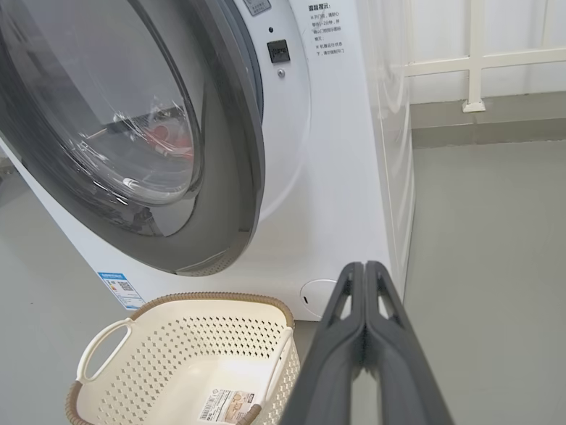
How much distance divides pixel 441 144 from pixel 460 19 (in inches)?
14.79

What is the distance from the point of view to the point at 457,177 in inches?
36.22

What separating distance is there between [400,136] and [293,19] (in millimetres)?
290

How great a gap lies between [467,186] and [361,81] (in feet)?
2.135

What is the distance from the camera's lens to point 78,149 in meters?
0.565

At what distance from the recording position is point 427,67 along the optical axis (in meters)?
1.050

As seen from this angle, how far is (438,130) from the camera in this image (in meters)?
1.074

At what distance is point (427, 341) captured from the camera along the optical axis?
54.5cm

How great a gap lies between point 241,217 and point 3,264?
3.961 feet

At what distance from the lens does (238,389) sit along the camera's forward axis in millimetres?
597

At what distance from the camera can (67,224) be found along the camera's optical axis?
2.305ft

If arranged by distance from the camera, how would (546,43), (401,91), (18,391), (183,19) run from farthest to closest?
(546,43) > (18,391) > (401,91) > (183,19)

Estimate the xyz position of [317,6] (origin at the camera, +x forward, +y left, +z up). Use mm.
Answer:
(339, -33, 196)

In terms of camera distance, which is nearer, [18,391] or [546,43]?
[18,391]

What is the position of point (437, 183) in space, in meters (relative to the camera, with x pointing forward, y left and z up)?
(0.925, -0.420, 0.078)

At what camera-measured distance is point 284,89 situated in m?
0.419

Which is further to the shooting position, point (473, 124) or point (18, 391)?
point (473, 124)

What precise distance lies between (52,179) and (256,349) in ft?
1.301

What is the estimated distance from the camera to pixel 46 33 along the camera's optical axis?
49.6cm

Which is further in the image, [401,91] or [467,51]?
[467,51]

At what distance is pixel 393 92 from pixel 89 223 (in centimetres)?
48.6

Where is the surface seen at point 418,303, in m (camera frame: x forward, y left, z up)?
(0.612, -0.242, -0.166)

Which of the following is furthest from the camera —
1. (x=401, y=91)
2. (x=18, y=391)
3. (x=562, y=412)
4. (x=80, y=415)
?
(x=18, y=391)
